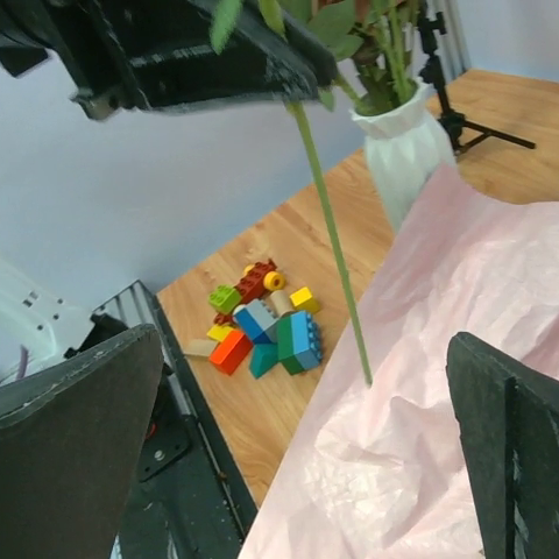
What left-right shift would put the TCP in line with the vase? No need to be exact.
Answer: Right: 8 cm
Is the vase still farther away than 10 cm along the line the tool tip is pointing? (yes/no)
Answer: Yes
